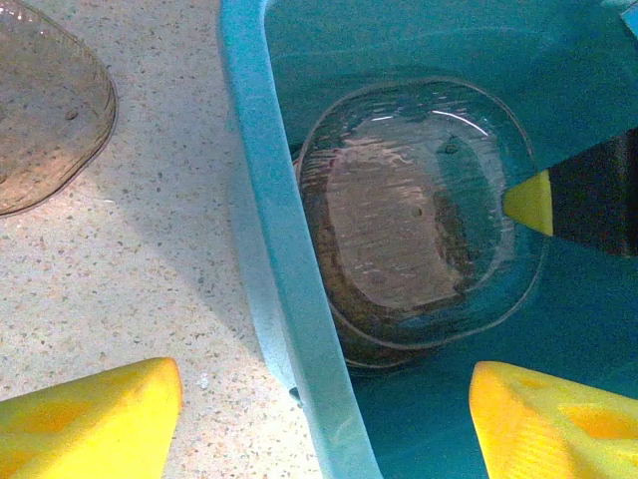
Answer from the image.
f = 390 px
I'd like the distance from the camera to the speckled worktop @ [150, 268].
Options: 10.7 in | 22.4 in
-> 10.7 in
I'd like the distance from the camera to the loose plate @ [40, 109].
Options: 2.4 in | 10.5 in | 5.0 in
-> 10.5 in
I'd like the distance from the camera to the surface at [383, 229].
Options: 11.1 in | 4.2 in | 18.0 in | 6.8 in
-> 11.1 in
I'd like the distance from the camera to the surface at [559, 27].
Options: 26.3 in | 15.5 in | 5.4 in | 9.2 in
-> 9.2 in
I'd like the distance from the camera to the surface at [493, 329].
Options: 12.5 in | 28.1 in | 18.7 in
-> 12.5 in
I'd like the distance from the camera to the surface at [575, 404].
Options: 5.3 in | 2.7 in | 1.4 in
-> 2.7 in
